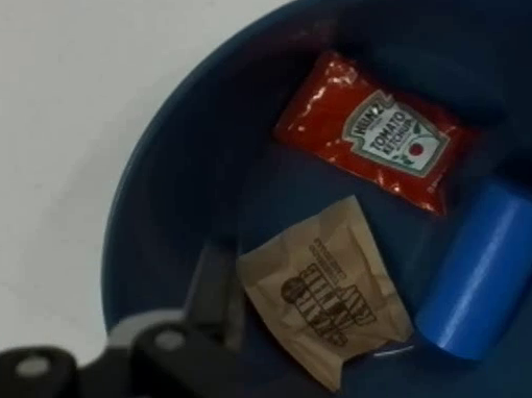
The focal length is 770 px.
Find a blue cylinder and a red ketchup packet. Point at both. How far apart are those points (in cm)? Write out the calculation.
Blue cylinder: at (513, 218), depth ~ 25.7 cm
Red ketchup packet: at (379, 132), depth ~ 25.5 cm
Gap in the image plane ~ 5.4 cm
Depth gap = 25.7 - 25.5 = 0.2 cm
Total distance = sqrt(gap in the image plane**2 + depth gap**2) = sqrt(5.4**2 + 0.2**2) = 5.4 cm
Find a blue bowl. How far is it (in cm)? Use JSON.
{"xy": [466, 39], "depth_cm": 24.2}
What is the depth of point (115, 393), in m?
0.112
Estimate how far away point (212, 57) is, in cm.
19.0
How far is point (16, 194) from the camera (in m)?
0.266
